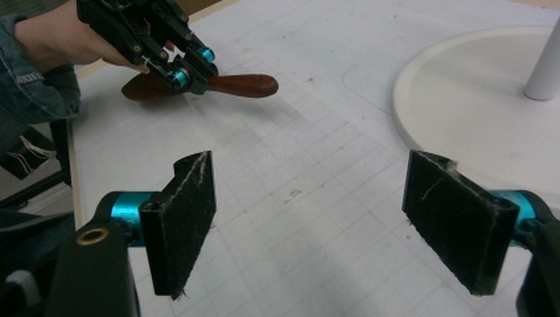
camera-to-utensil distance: 260 millimeters
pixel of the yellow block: no yellow block in view
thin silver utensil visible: nope
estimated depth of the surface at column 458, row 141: 204 millimeters
